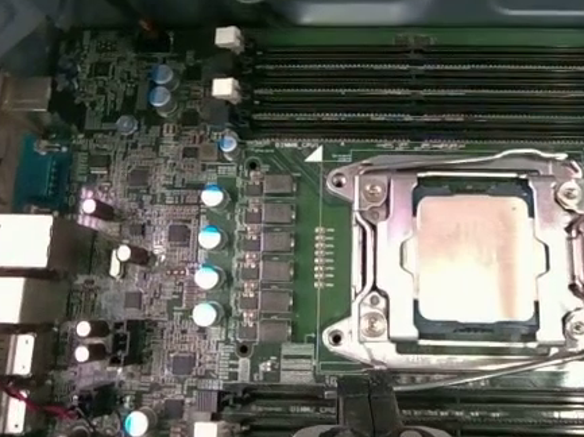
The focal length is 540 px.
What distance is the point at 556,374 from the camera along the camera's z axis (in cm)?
17.5

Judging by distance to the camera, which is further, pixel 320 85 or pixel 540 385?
pixel 320 85

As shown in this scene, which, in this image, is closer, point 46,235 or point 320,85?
point 46,235

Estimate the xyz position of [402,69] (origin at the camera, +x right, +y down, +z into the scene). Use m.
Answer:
(0.042, -0.056, 0.197)

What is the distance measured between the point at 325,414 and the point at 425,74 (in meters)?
0.125

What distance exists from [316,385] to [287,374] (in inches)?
0.41

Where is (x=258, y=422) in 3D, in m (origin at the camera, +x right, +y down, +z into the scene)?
(-0.011, 0.066, 0.178)

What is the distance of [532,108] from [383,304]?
9.0 cm

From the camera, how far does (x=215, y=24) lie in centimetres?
21.1

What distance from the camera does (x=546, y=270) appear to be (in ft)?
0.579

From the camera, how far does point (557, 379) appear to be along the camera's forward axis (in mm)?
175

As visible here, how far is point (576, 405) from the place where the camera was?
17.2cm

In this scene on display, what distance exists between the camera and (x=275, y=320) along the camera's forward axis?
18.5 centimetres

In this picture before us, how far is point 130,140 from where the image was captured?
20.7 centimetres

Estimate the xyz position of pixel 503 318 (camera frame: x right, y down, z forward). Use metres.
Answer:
(0.070, 0.033, 0.174)

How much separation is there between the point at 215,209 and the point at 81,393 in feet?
0.240

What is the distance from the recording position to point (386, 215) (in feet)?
0.616

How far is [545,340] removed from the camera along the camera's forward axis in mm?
173

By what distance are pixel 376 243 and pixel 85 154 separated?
0.115 m

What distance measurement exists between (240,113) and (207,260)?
0.176 feet

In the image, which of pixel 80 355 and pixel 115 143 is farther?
pixel 115 143
